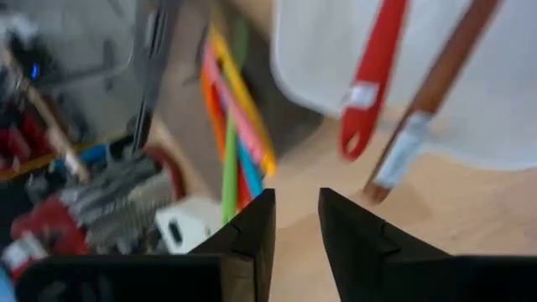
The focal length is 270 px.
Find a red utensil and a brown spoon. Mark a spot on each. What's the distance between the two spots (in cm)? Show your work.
Red utensil: at (375, 76), depth ≈ 12.8 cm
Brown spoon: at (430, 101), depth ≈ 11.9 cm
Offset in the image plane ≈ 2.5 cm
Depth offset = 12.8 - 11.9 = 0.9 cm
Distance = sqrt(offset in the image plane^2 + depth offset^2) = sqrt(2.5^2 + 0.9^2) = 2.7 cm
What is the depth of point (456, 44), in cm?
11.5
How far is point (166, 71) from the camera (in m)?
0.339
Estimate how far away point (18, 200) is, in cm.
298.1
